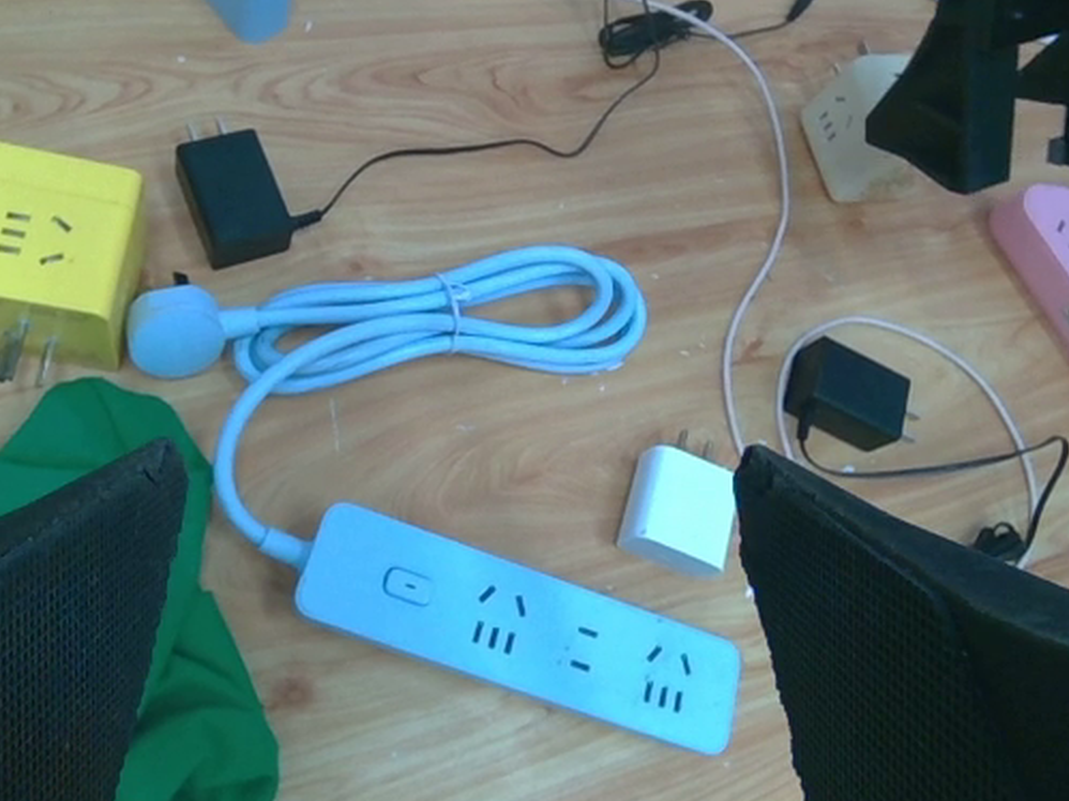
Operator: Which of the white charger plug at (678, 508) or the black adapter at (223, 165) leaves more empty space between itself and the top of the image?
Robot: The white charger plug.
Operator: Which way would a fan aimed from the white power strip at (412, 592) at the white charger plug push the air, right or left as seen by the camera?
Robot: Right.
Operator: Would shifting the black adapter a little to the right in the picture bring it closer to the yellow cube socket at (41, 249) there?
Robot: No.
